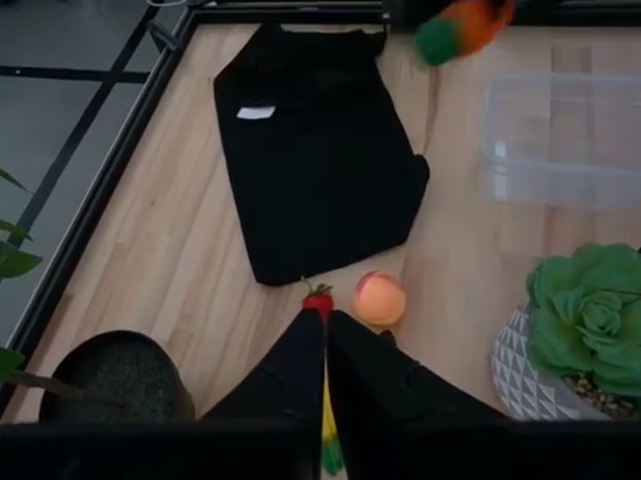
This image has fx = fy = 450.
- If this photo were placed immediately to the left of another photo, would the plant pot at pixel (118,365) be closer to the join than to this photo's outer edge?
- no
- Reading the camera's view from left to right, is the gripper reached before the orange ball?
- yes
